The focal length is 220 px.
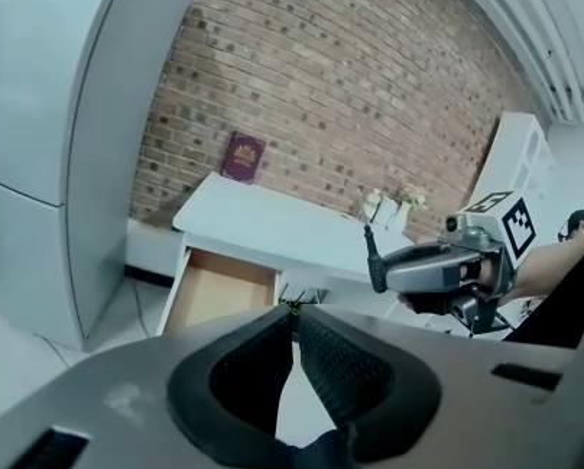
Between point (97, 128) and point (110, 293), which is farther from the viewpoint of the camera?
point (110, 293)

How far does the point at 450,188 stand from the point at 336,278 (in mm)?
1079

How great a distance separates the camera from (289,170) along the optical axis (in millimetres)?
1087

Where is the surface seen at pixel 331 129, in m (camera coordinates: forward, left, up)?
(1.029, -0.207, 0.535)

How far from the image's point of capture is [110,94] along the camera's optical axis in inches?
17.43

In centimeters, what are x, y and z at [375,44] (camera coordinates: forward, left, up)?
(84.6, -44.5, 98.0)

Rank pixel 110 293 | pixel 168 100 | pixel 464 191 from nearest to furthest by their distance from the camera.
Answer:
pixel 168 100 < pixel 110 293 < pixel 464 191

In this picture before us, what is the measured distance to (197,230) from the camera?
0.512 meters

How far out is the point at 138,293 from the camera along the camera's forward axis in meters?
1.064

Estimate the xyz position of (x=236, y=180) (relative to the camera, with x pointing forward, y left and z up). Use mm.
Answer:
(1004, 268, 256)

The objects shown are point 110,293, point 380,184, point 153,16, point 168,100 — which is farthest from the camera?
point 380,184

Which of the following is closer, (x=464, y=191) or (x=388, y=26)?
(x=388, y=26)

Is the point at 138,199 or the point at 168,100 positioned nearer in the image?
the point at 168,100

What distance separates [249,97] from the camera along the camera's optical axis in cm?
87.7

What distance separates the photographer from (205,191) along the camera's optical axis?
0.749m

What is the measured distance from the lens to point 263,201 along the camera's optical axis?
909 mm

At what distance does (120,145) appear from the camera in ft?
2.083

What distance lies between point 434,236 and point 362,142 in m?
1.032

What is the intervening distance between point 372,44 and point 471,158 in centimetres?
114.7

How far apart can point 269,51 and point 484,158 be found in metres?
1.775

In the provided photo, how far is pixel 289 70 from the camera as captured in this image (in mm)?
850

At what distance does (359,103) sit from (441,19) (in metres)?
0.874

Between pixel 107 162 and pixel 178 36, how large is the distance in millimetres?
654
